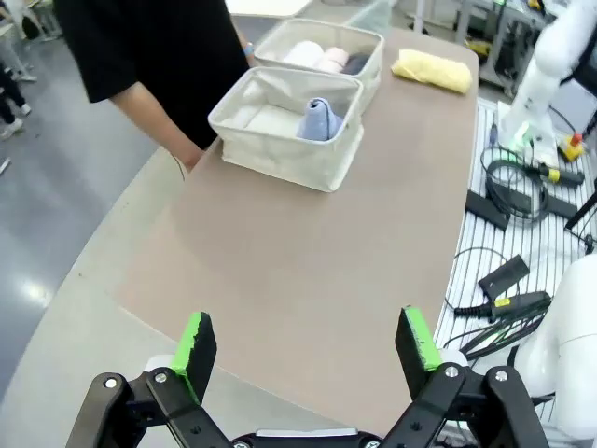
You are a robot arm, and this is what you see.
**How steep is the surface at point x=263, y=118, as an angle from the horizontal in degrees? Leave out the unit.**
1

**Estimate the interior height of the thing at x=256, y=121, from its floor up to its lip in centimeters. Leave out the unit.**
13

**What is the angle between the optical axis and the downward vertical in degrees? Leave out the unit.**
30

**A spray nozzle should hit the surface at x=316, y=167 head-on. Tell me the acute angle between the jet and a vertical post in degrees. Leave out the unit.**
88

